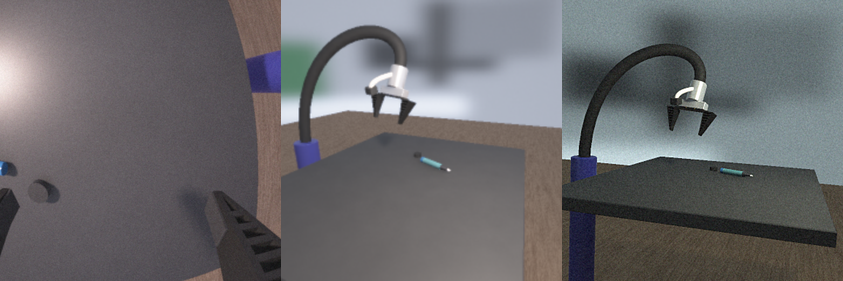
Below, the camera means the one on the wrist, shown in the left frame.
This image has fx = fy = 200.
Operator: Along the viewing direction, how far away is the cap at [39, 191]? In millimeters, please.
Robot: 209 mm
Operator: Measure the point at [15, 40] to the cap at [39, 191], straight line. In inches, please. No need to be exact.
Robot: 7 in
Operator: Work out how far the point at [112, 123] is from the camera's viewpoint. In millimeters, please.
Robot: 217 mm
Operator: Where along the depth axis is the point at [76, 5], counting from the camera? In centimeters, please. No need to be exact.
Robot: 18 cm
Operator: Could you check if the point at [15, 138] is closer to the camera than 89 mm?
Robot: No
